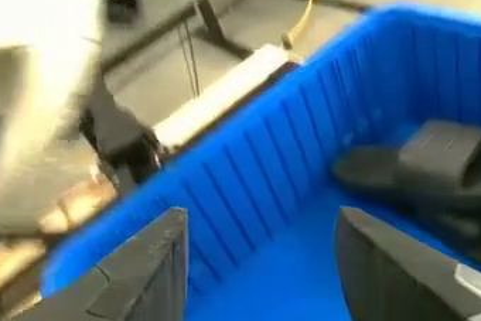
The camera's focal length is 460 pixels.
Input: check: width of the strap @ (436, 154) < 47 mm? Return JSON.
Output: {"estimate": false}
